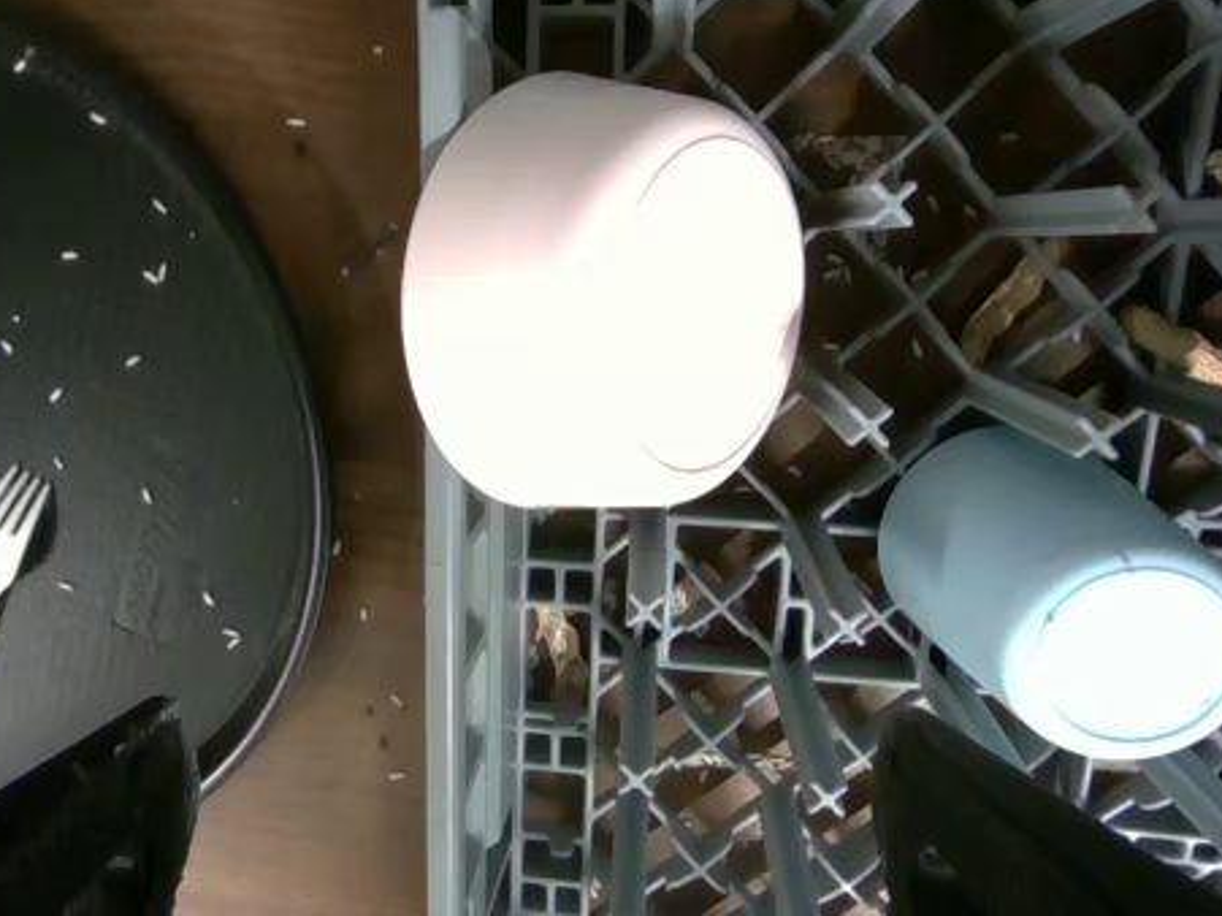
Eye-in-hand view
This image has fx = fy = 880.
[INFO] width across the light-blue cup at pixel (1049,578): 2.4 inches
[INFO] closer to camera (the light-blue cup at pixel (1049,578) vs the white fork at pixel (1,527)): the light-blue cup
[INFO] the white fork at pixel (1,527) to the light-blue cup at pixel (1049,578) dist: 14.7 inches
